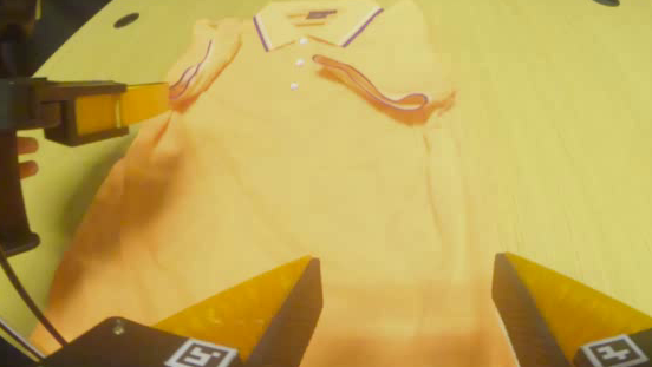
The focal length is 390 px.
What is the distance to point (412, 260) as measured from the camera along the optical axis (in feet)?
0.829

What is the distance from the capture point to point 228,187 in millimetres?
310

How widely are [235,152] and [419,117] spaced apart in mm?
167

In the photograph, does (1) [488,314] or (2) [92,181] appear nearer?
(1) [488,314]

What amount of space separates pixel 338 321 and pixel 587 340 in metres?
0.176

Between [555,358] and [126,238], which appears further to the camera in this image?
[126,238]

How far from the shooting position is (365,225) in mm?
274

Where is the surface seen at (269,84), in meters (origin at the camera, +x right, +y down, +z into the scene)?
(-0.061, -0.114, 0.381)

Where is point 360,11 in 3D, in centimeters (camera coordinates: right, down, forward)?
(3.9, -25.0, 43.7)

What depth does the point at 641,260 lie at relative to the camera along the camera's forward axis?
8.17 inches

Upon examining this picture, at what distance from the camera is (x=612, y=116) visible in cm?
28.6

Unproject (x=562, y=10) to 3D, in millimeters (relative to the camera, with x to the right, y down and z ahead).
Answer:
(332, -269, 402)

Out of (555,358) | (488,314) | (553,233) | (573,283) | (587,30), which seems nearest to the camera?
(555,358)

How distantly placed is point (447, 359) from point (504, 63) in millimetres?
337

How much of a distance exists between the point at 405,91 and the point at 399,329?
22.6 centimetres

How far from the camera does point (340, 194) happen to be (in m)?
0.293

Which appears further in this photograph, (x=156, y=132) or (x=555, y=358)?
(x=156, y=132)

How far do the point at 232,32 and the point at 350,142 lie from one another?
25.5cm

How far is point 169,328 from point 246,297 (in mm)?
33

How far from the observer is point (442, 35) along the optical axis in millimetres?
400

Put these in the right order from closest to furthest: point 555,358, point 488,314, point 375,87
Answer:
point 555,358 → point 488,314 → point 375,87

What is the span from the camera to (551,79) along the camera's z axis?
0.329 m

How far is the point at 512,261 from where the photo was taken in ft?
0.455
